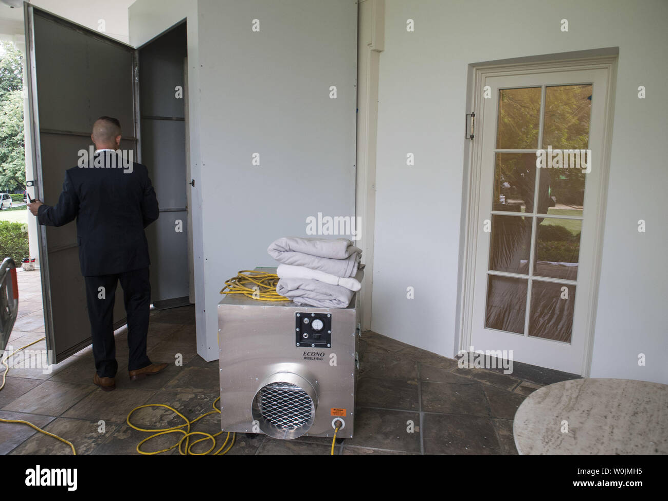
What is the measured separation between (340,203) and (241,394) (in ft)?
6.46

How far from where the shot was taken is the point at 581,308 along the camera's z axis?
10.4 feet

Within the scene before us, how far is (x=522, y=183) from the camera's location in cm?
331

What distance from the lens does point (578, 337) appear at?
3.19 m

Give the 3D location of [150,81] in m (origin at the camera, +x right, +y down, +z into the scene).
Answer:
(-1.76, -1.63, 4.47)

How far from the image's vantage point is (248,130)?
3.36 m

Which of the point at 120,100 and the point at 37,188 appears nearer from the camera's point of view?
the point at 37,188

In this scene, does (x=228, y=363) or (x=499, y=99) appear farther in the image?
(x=499, y=99)

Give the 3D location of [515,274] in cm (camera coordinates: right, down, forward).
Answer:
(132, 18, 340)

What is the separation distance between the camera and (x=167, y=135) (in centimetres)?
463

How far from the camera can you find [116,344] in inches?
148

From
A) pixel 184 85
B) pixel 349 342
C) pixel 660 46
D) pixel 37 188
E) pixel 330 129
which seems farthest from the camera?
pixel 184 85

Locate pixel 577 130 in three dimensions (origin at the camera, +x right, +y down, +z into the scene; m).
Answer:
(1.62, -0.79, 3.09)

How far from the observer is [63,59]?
3.22 meters

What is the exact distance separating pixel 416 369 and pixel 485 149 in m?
1.67

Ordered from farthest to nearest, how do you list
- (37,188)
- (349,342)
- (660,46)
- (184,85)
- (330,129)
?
(184,85), (330,129), (37,188), (660,46), (349,342)

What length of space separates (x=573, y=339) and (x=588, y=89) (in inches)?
65.7

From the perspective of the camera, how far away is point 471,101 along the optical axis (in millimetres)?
3376

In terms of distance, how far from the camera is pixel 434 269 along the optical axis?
361 centimetres

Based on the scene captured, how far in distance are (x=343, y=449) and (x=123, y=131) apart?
3166mm

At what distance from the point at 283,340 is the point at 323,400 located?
13.9 inches

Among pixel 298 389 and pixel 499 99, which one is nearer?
pixel 298 389

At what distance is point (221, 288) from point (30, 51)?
1.95m
